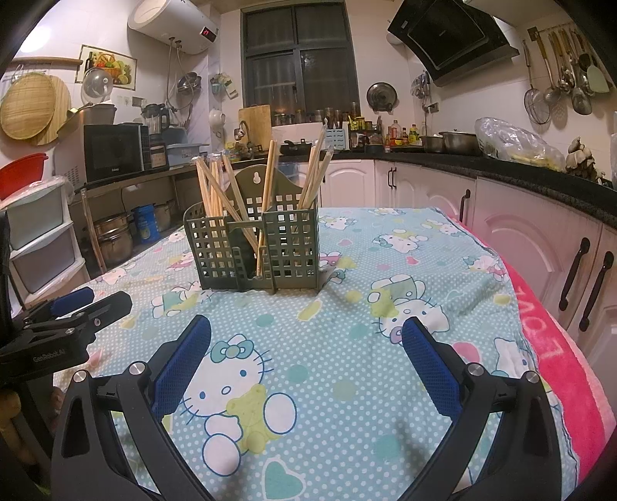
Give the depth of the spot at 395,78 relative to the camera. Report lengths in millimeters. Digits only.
1690

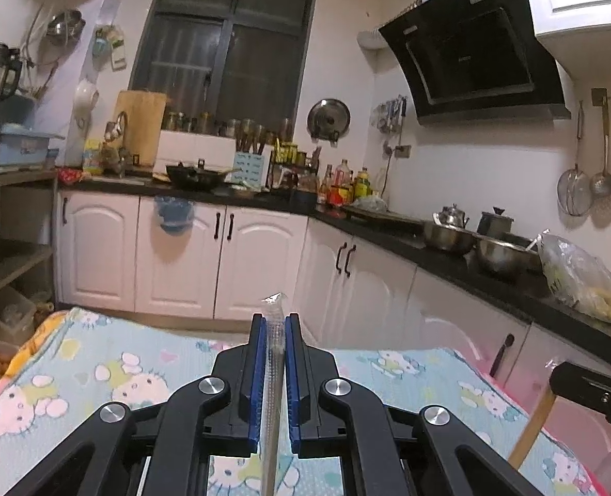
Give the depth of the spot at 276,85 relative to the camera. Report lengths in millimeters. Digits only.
1961

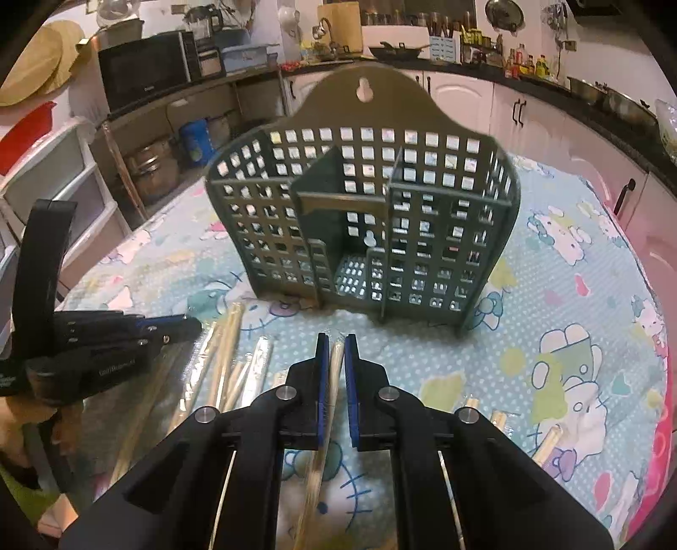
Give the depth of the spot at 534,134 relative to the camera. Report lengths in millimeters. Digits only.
637

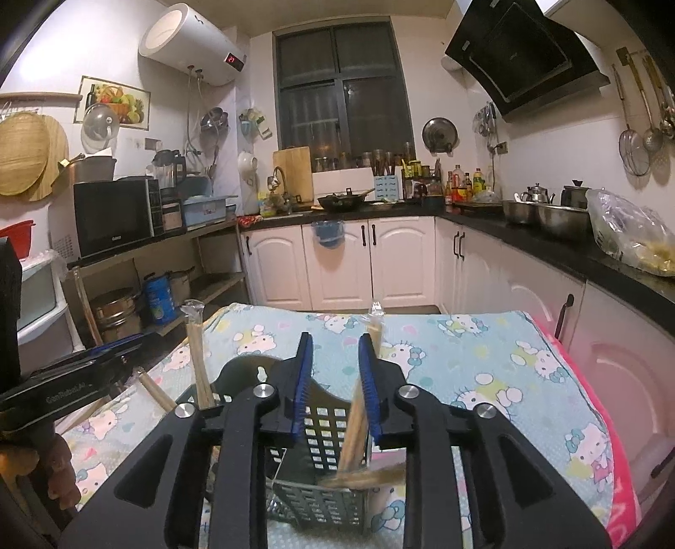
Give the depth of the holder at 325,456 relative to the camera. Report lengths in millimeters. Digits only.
204

